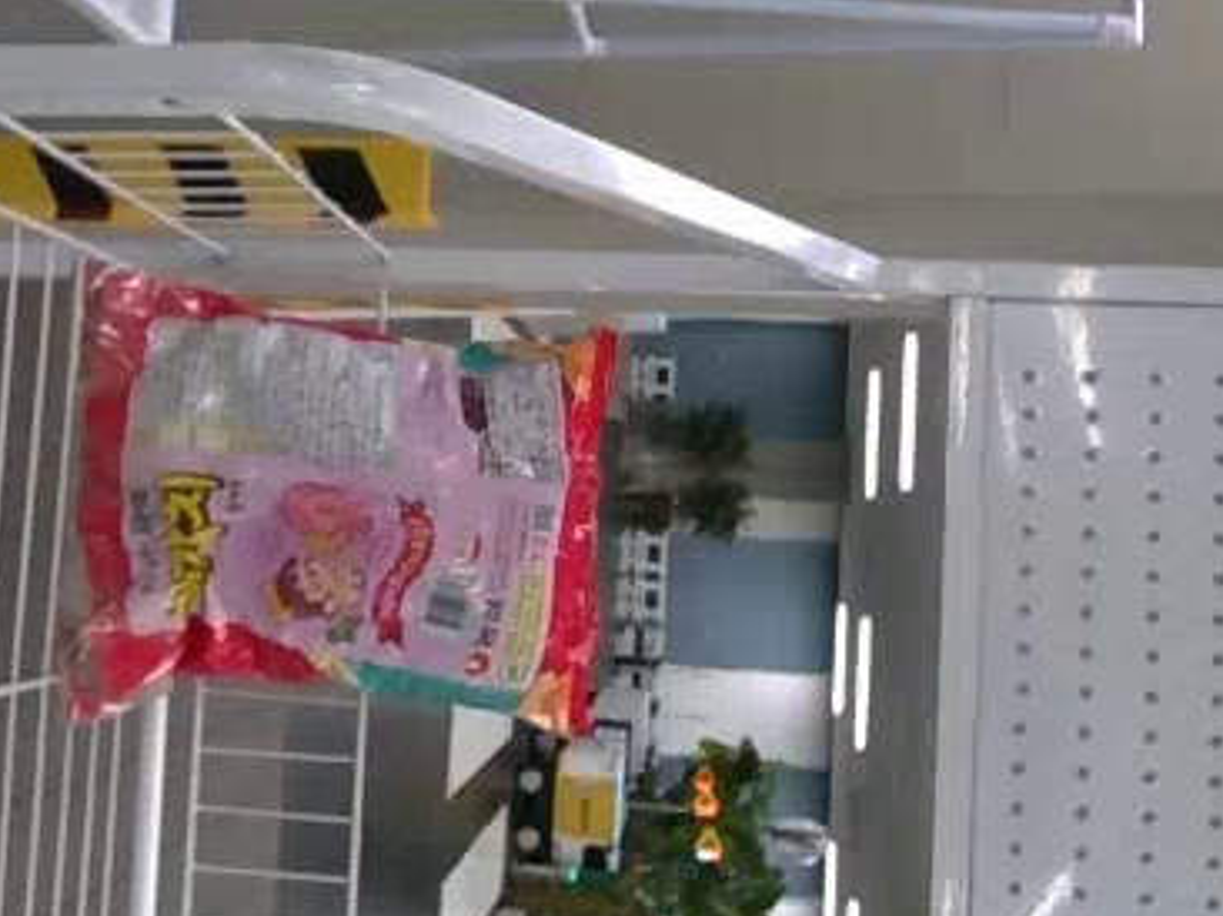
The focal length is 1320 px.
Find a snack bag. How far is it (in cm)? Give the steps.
Position in the image: (312, 499)
Endpoints: (79, 494), (596, 525)
Span in the image = sqrt((596 - 79)^2 + (525 - 494)^2) = 518 px
Actual span: about 20.6 cm
Depth = focal length * actual span / span in the image = 1320 * 20.6 / 518 = 52.5 cm
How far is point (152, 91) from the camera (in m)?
0.34
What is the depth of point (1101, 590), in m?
0.53
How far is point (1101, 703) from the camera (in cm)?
52.7
